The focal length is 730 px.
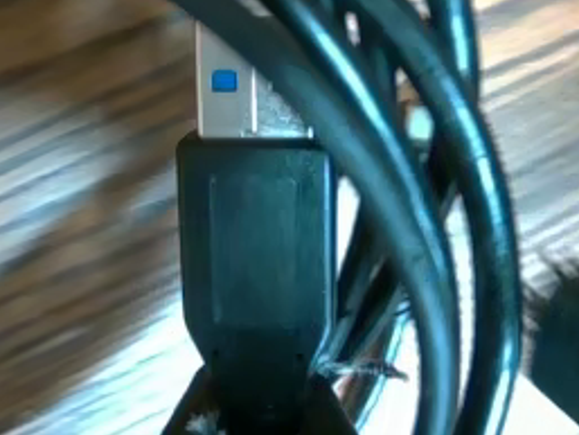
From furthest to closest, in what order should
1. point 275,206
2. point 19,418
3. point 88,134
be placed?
point 19,418
point 88,134
point 275,206

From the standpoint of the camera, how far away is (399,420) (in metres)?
0.166

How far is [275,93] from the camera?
85 millimetres

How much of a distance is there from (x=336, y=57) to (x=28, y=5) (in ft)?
0.162

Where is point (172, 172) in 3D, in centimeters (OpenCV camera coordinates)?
(-1.9, -0.8, 12.1)

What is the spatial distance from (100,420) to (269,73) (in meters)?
0.090

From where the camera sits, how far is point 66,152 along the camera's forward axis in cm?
11.4

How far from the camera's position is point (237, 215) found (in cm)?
8.9

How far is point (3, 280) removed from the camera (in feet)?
0.400

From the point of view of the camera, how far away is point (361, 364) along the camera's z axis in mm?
102

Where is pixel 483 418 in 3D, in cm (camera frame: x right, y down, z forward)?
(2.4, 2.4, 9.3)

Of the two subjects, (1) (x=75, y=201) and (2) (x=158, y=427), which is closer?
(1) (x=75, y=201)

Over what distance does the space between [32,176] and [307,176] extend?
2.00 inches

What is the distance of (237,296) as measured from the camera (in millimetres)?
93

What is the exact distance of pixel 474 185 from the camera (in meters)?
0.086

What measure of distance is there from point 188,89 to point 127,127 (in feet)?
0.037

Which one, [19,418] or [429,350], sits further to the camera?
[19,418]

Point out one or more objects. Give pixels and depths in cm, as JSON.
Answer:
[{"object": "USB plug", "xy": [257, 249], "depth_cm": 9.1}]
